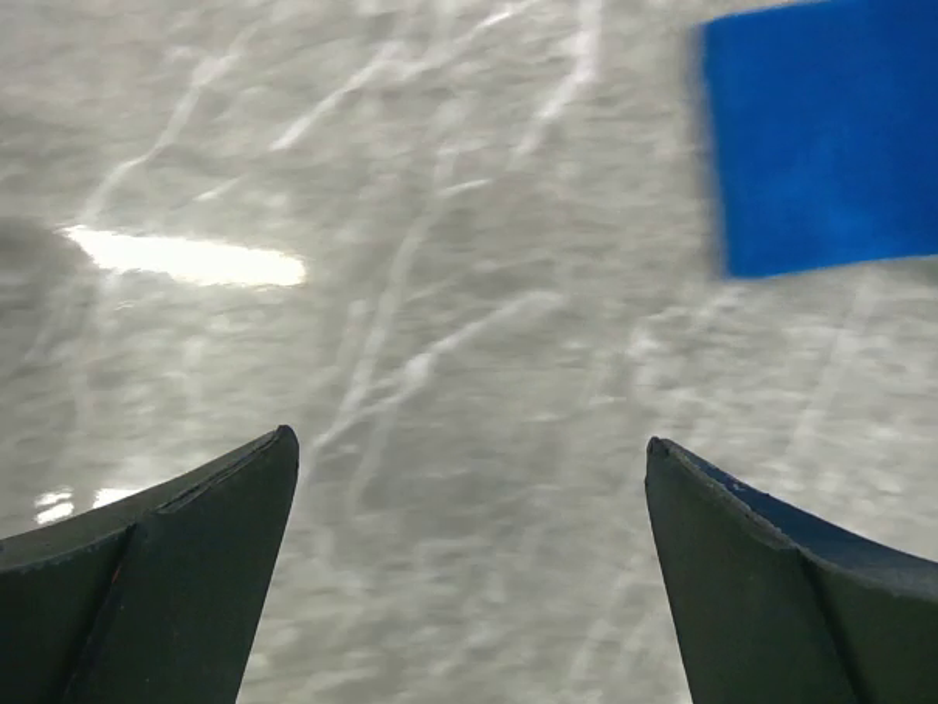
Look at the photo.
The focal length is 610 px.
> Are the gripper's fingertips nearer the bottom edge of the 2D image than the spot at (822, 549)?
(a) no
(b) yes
(a) no
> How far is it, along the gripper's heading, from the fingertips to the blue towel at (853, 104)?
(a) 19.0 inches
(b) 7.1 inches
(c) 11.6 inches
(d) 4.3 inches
(c) 11.6 inches
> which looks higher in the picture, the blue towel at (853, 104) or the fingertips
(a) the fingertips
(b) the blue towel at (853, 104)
(b) the blue towel at (853, 104)
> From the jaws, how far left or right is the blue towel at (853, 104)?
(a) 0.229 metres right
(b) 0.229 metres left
(a) 0.229 metres right
